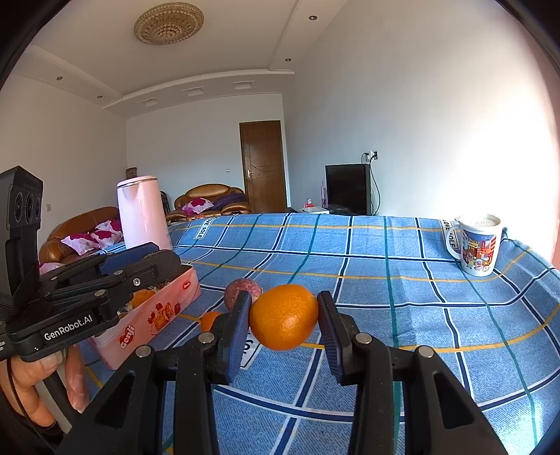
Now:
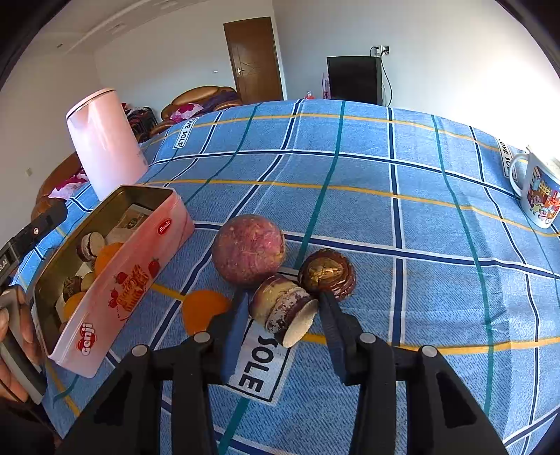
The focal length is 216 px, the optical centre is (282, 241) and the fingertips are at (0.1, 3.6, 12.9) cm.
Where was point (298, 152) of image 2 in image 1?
[282, 252]
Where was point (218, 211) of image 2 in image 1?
[226, 282]
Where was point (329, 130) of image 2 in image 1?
[306, 236]
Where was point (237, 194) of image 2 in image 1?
[239, 275]
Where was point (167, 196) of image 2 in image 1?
[188, 268]
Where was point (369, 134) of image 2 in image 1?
[333, 238]
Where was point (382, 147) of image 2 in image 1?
[341, 246]
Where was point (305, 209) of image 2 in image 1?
[280, 284]
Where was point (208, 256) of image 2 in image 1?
[220, 303]
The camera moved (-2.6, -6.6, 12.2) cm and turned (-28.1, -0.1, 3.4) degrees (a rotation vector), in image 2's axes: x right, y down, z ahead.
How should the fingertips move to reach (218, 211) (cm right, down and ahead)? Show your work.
Match in image 1: (226, 282)
Lens distortion: too large to triangulate
Depth ≈ 22.1 cm
Right of the camera ≈ -6.9 cm
Down from the camera ≈ -3.1 cm
Offset = (right, down, depth) - fingertips = (-6.9, -3.1, 22.1) - (0.1, 3.6, 12.9) = (-7.0, -6.7, 9.2) cm
Would the fingertips close on that exact spot? no
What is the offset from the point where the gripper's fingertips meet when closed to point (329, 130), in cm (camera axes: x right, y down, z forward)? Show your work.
Match in image 1: (306, 236)
Lens distortion: too large to triangulate
Depth ≈ 28.5 cm
Right of the camera ≈ 7.0 cm
Down from the camera ≈ -16.5 cm
Offset = (right, down, depth) - fingertips = (7.0, -16.5, 28.5) - (0.1, 3.6, 12.9) = (6.9, -20.1, 15.6) cm
Would the fingertips close on that exact spot? no
